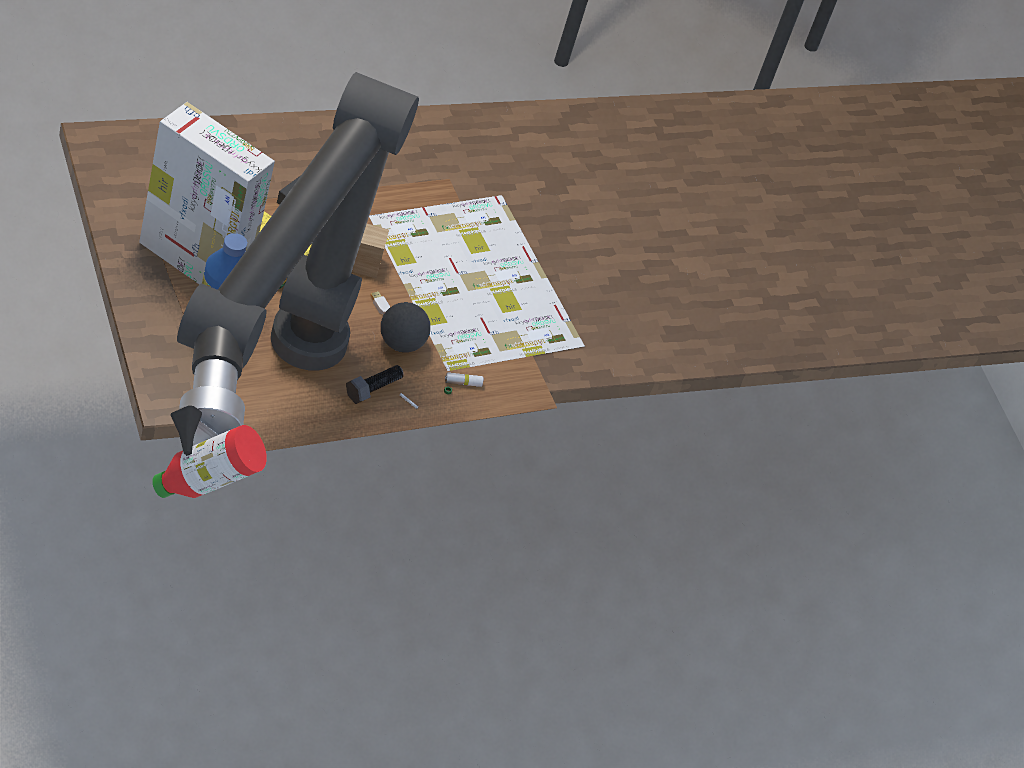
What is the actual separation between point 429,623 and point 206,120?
3.407ft

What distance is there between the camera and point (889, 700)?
4401mm

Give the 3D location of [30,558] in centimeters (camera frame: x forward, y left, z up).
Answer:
(421.6, 73.9, -26.8)

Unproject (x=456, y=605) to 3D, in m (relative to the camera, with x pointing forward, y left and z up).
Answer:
(4.336, 0.088, -0.350)

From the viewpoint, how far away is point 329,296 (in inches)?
141.25

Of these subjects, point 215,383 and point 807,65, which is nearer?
point 215,383

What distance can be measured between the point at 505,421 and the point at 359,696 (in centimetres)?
63.8

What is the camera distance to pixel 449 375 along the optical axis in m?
3.699

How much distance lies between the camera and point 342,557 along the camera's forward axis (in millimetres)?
4349

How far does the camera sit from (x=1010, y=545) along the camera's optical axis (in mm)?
4679

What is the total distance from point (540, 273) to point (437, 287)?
15.8 cm

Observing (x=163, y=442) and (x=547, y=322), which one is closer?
(x=547, y=322)

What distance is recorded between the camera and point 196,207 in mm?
3639

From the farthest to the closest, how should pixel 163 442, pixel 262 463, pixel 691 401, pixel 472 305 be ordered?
1. pixel 691 401
2. pixel 163 442
3. pixel 472 305
4. pixel 262 463

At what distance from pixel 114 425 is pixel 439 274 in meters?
0.825

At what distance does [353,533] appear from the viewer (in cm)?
438.6

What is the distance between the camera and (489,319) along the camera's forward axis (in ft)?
12.477

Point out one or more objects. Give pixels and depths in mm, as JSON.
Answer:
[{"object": "bottle", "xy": [213, 464], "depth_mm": 3212}]
